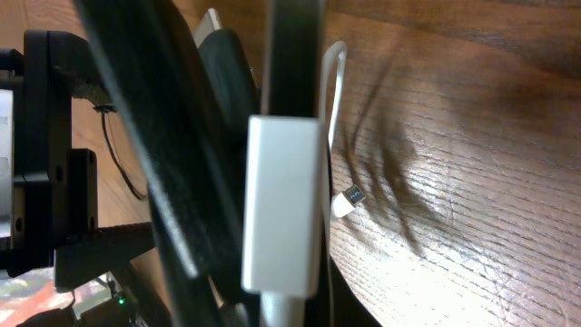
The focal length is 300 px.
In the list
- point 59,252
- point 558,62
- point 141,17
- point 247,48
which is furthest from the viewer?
point 247,48

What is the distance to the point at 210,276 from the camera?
0.215 feet

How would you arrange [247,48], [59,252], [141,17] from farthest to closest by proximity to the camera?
1. [247,48]
2. [59,252]
3. [141,17]

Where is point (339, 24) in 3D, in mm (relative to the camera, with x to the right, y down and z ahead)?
(28, -73, 155)

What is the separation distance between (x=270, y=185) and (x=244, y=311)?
32mm

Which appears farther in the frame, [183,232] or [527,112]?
[527,112]

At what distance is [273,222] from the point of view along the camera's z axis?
55mm

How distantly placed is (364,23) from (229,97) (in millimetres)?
96

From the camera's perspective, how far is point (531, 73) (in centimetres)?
10.8

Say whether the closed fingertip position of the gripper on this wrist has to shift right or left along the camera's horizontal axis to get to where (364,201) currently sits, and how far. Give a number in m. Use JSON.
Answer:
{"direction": "right", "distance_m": 0.044}

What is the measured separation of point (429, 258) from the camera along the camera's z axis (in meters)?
0.148

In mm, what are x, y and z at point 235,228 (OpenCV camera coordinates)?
(-12, 15, 65)

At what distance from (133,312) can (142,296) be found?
0.085 ft

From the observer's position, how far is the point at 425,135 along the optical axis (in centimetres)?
13.8

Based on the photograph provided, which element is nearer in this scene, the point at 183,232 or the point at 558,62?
the point at 183,232

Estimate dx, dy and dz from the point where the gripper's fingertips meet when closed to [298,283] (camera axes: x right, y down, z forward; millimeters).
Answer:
(2, -12, -39)

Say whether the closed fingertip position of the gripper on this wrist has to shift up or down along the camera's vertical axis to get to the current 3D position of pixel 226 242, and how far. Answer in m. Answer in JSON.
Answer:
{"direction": "up", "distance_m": 0.017}

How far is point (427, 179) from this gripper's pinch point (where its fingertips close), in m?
0.086

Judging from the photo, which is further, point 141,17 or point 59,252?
point 59,252

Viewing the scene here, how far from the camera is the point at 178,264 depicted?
6.7 cm

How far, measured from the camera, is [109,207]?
52.2cm

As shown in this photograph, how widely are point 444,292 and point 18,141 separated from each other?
0.695ft

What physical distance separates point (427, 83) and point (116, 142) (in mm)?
435

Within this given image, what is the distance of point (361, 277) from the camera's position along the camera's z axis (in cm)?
17.9

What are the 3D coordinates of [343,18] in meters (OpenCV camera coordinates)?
(0.029, -0.075, 0.153)

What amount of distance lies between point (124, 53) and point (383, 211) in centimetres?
14.0

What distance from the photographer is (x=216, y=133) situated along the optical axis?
0.223 feet
